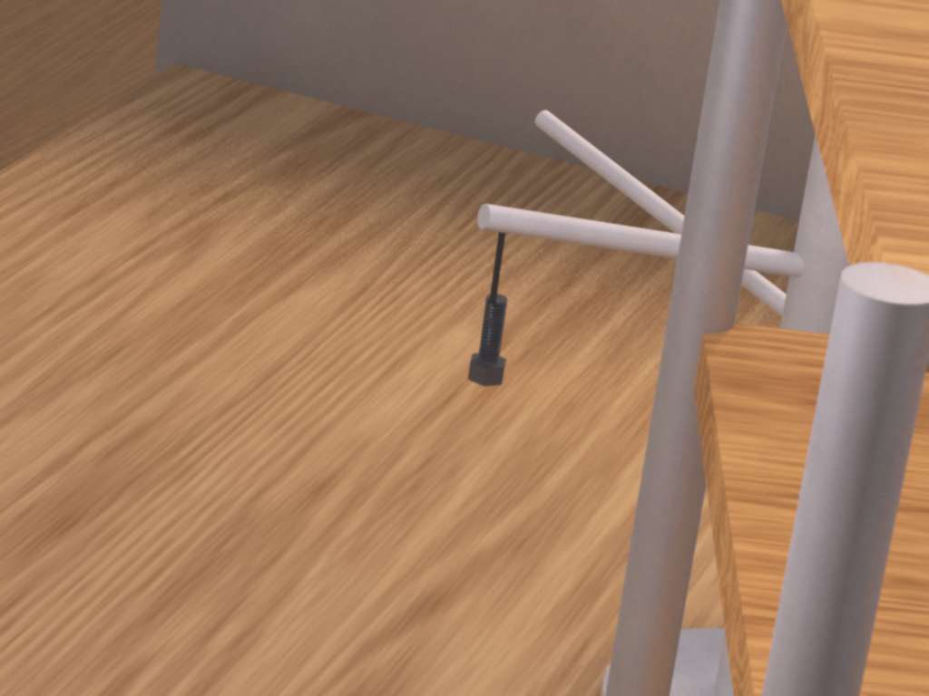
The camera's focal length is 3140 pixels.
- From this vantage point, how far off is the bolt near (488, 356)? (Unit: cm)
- 112 centimetres
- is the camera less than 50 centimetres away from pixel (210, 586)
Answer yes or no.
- no
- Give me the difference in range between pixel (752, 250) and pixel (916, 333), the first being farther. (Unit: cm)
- 56 centimetres
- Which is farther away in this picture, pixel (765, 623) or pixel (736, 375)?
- pixel (736, 375)
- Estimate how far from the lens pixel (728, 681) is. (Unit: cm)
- 123 centimetres
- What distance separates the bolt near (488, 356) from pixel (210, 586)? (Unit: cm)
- 23 centimetres
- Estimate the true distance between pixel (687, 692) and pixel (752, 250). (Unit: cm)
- 20 centimetres
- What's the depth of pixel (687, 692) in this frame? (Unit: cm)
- 124 centimetres
